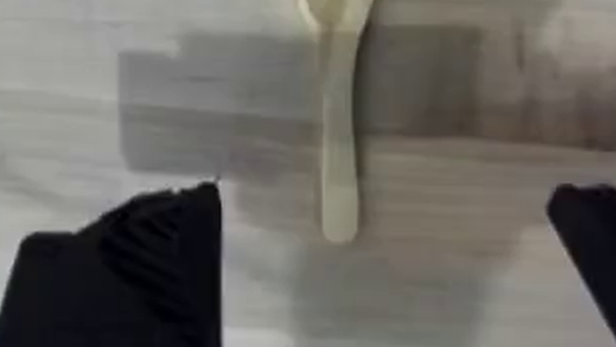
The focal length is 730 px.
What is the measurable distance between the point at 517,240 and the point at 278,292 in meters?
0.093

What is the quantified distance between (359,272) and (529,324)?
0.071 metres

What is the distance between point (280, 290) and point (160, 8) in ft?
0.392

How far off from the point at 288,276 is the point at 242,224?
29 mm

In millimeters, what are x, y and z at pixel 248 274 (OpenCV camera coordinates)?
(-24, 40, 286)

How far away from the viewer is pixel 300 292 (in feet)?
0.955

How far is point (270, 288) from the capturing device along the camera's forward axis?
29.0cm

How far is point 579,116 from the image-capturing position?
26.7cm

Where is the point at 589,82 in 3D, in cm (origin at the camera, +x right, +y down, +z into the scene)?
(9.6, -3.1, 26.2)

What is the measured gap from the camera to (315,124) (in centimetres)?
26.3

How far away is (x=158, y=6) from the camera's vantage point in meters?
0.242

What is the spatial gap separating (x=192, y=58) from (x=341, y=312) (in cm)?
11.9

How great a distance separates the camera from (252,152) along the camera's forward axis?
266 mm

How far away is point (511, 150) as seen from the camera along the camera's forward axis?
0.888ft

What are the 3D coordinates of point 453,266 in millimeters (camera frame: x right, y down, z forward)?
(55, 36, 290)

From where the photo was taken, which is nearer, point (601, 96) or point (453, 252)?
point (601, 96)

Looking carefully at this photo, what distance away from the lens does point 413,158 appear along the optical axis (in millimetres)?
270

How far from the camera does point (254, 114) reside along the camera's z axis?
0.853 ft

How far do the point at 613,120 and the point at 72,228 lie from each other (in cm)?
20.1

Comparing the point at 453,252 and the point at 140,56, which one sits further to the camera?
the point at 453,252
